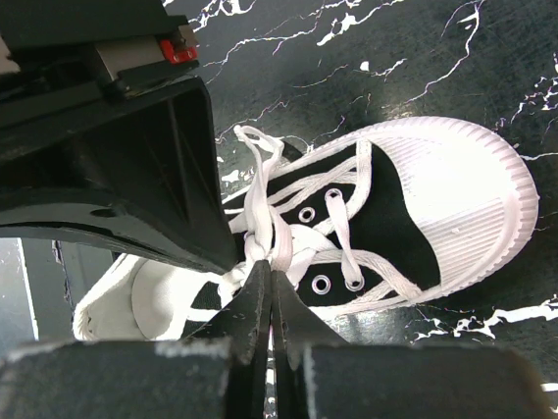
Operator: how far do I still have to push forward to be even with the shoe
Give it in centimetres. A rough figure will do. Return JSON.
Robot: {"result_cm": 4}
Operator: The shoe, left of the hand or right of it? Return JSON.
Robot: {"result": "right"}
